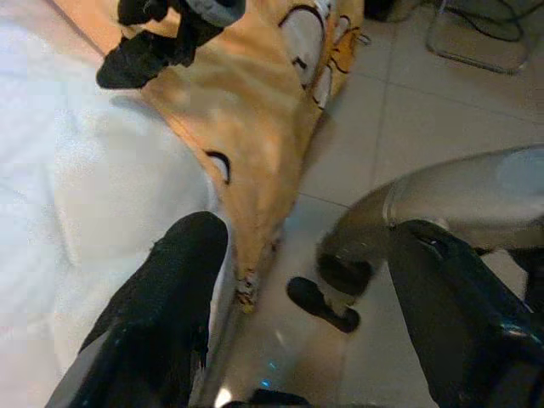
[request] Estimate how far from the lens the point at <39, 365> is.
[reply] ~18.1 cm
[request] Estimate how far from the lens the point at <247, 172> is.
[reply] ~31.9 cm
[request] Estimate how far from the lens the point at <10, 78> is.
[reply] ~25.5 cm
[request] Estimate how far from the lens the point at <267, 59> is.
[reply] ~33.0 cm
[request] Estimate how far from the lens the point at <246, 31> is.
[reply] ~30.9 cm
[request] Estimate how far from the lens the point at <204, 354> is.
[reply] ~8.0 cm
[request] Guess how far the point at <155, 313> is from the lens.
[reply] ~6.0 cm
